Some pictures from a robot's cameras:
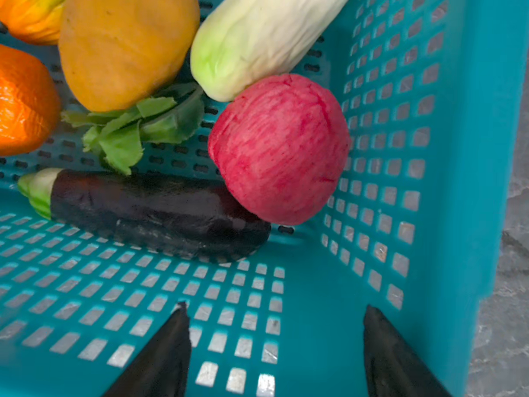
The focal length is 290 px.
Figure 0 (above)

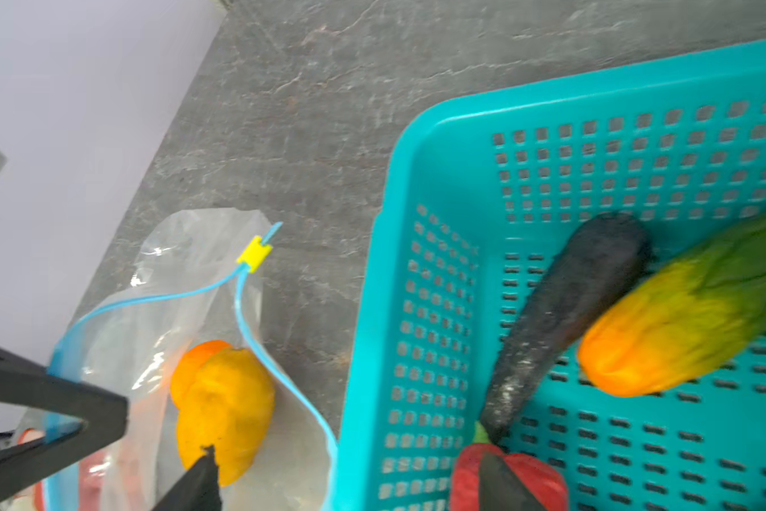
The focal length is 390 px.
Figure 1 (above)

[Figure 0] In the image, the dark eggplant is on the left.
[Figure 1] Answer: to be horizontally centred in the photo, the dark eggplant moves left.
